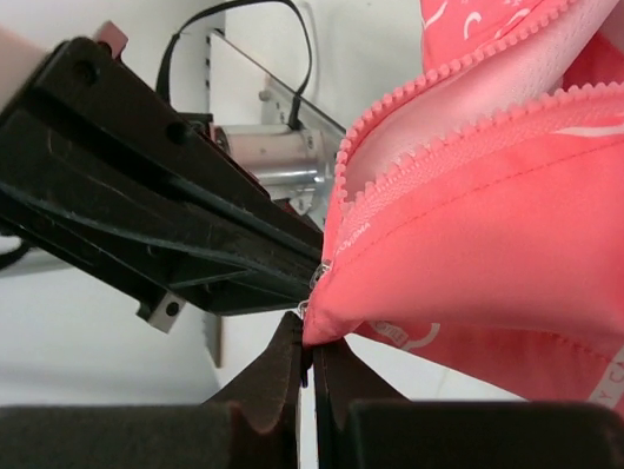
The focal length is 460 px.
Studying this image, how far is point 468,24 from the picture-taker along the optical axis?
196 millimetres

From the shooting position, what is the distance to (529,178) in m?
0.108

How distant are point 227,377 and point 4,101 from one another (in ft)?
2.269

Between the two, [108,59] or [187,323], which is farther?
[187,323]

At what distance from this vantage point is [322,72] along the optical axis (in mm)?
388

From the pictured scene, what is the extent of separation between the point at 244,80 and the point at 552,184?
0.477 meters

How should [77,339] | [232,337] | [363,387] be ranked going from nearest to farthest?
1. [363,387]
2. [232,337]
3. [77,339]

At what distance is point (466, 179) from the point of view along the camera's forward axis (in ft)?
0.365

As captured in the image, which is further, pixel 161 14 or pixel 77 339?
pixel 77 339

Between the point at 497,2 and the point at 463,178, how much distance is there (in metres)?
0.111

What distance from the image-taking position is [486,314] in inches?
4.74

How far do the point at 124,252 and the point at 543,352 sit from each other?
0.515 ft

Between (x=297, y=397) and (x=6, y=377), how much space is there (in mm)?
958

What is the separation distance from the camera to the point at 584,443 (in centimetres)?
3.3

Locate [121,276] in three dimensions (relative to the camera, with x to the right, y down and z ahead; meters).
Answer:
(-0.077, 0.017, 0.188)

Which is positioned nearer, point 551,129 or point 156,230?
point 551,129

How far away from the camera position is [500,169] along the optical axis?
110mm

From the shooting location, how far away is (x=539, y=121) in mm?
109

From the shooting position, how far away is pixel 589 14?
15.6 cm

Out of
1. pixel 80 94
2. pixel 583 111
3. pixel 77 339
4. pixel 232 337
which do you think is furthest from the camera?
pixel 77 339

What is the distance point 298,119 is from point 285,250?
26.9cm

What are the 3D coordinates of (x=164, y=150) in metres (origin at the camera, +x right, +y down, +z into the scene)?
(-0.050, -0.028, 0.159)

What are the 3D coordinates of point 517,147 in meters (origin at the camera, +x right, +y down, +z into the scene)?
(0.048, -0.020, 0.110)
